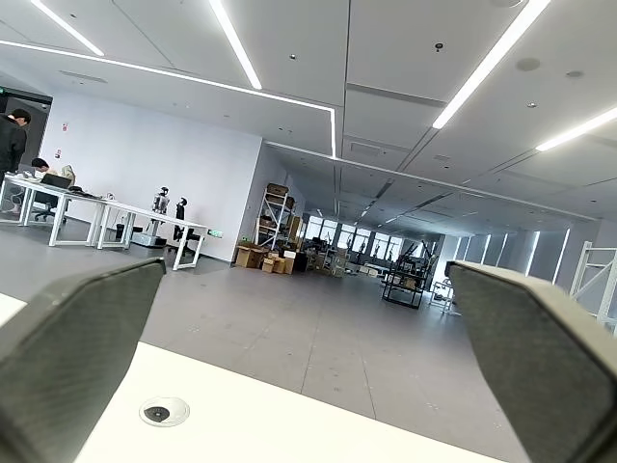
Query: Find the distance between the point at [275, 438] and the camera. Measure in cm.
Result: Around 36.2 cm.
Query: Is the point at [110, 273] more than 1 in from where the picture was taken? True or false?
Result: True.
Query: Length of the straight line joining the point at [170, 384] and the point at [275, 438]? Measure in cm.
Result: Around 16.7 cm.
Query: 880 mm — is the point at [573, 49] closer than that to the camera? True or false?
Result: False.
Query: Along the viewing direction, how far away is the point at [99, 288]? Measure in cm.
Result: Around 6.2 cm.
